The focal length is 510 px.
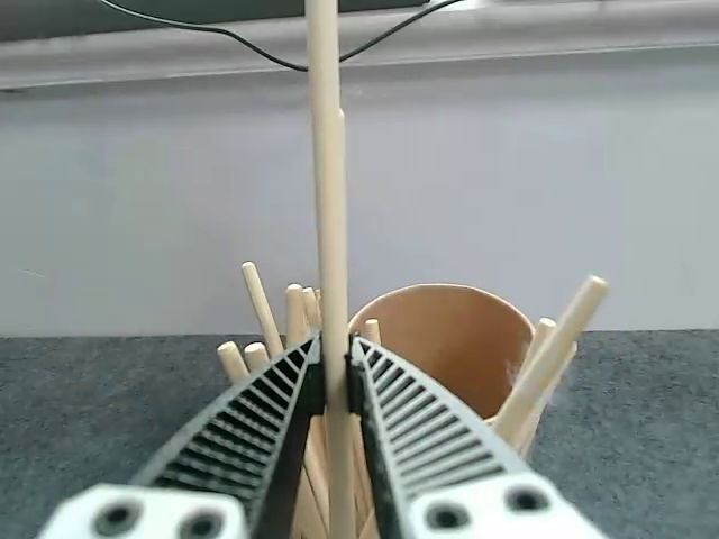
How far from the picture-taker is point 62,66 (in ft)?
1.290

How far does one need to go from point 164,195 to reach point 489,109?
0.290 metres

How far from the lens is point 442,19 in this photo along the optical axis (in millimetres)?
358

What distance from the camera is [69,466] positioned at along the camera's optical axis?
38.4cm

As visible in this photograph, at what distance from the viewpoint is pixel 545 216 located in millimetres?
449

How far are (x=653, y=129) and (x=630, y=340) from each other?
0.172m

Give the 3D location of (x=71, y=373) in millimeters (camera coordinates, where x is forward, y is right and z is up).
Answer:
(472, -266, -95)

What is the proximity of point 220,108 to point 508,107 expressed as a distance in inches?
8.99

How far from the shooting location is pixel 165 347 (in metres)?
0.486

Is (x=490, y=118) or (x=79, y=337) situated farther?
(x=79, y=337)

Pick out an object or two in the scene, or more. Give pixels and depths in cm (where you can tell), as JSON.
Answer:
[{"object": "upright chopstick", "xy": [327, 202]}, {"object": "pale wall", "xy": [506, 181], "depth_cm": 43.4}]

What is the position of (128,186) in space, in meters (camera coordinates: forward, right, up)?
(0.454, -0.206, 0.075)

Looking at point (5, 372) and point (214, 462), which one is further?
point (5, 372)

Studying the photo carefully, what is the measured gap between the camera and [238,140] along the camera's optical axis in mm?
425

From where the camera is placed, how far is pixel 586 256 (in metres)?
0.469

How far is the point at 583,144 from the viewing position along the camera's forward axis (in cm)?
41.1

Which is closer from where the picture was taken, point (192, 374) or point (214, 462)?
point (214, 462)

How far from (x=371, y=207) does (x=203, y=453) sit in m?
0.380
